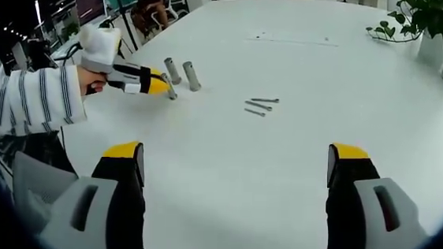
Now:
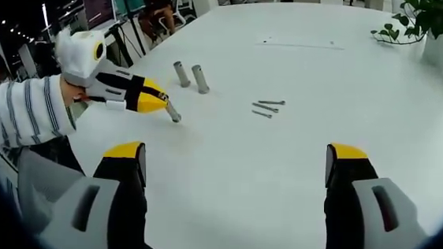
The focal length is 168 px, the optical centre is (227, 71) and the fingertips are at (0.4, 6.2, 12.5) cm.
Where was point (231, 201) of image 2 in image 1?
[227, 201]
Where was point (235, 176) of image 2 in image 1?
[230, 175]
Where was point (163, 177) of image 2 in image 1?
[159, 175]
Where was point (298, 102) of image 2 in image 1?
[292, 98]
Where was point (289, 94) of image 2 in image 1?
[283, 92]
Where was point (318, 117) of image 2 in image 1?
[312, 115]
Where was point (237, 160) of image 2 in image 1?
[231, 160]
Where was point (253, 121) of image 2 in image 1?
[247, 120]
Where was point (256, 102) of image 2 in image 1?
[249, 99]
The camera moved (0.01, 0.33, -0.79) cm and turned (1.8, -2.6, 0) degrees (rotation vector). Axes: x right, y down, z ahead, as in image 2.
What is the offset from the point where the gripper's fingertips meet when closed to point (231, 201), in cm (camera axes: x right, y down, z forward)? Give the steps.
Same point in image 1: (227, 201)
Lens distortion: too large to triangulate
Depth by eye ≈ 17.3 cm
Right of the camera ≈ 0.5 cm
Down from the camera ≈ 17.1 cm
Offset = (right, down, depth) − fingertips = (0.5, 17.1, 17.3) − (0.4, 6.2, 12.5) = (0.1, 10.9, 4.8) cm
Between the fingers? no
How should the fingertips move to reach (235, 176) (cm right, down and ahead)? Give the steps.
Same point in image 1: (230, 175)
Lens distortion: too large to triangulate
Depth by eye ≈ 20.5 cm
Right of the camera ≈ 1.1 cm
Down from the camera ≈ 14.8 cm
Offset = (right, down, depth) − fingertips = (1.1, 14.8, 20.5) − (0.4, 6.2, 12.5) = (0.7, 8.6, 8.0) cm
Between the fingers? no
